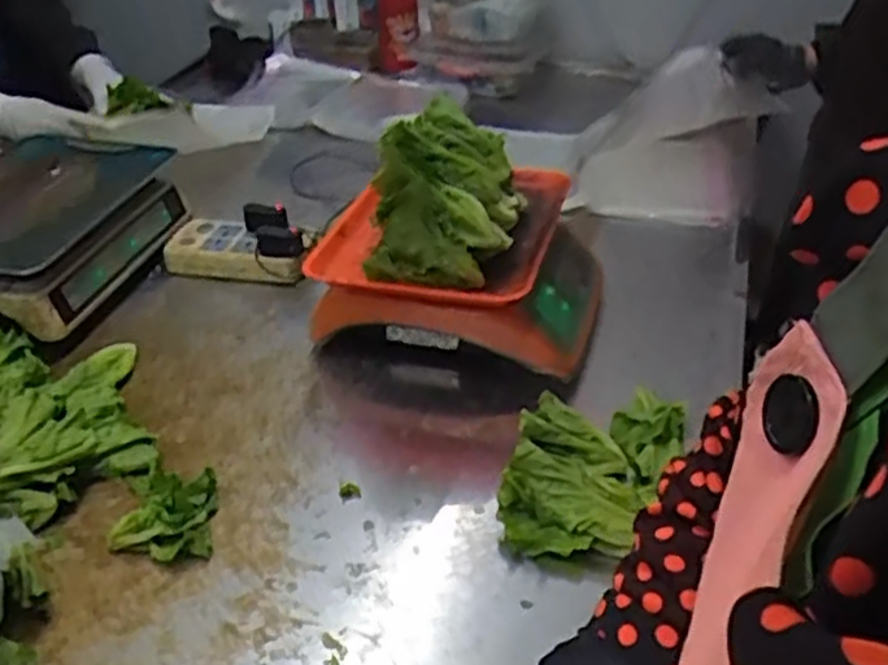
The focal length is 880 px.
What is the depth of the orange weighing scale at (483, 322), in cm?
97.5
